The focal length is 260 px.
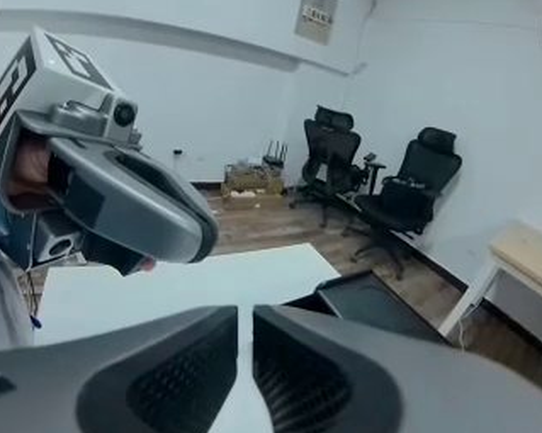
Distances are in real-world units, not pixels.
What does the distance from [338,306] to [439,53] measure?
241.9 centimetres

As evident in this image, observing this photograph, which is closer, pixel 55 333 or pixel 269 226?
pixel 55 333

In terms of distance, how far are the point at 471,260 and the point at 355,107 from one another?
1836 mm

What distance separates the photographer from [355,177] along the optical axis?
2.389m

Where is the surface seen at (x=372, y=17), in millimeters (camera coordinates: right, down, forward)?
(1148, -2043, 2149)

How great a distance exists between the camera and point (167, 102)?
180.3 cm

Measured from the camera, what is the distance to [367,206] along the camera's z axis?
1977mm

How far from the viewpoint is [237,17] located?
1634 millimetres

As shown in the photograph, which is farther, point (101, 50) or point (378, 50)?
point (378, 50)

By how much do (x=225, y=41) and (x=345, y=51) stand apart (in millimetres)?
1321

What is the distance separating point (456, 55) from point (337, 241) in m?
1.889

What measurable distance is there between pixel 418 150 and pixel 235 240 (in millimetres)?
1681

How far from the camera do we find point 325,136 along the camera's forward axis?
79.48 inches

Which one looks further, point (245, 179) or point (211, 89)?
point (245, 179)

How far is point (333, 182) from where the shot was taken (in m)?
2.225

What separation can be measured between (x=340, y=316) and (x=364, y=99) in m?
2.634

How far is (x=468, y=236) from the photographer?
1.847 m

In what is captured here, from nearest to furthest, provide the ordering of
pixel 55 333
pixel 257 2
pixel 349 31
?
pixel 55 333
pixel 257 2
pixel 349 31

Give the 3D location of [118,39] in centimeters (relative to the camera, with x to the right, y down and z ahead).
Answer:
(-109.1, -125.2, 136.4)

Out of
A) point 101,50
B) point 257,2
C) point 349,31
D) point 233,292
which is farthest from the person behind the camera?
point 349,31

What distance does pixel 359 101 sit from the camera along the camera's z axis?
2510 millimetres

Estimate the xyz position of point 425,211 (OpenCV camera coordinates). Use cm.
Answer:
(118.2, -1.1, 184.2)

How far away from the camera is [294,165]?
9.086 ft
